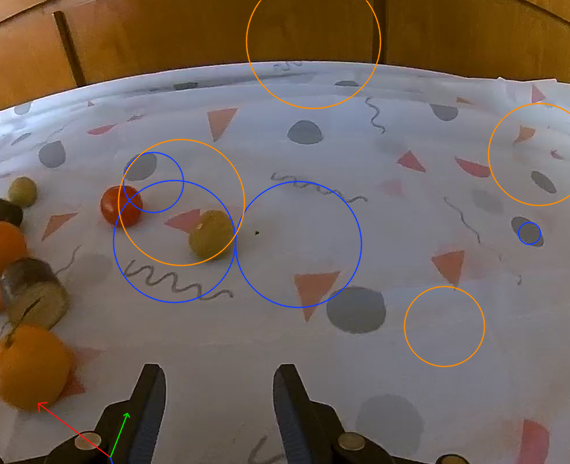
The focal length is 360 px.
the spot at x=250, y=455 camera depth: 0.119 m
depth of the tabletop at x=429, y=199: 0.246 m
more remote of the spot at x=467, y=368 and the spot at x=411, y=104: The spot at x=411, y=104
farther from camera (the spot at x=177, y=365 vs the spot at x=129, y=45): The spot at x=129, y=45
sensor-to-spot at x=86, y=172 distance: 0.273 m
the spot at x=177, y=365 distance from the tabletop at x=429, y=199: 0.202 m
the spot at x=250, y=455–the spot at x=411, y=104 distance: 0.302 m
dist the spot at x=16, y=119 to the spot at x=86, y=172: 0.229 m
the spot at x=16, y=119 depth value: 0.362 m
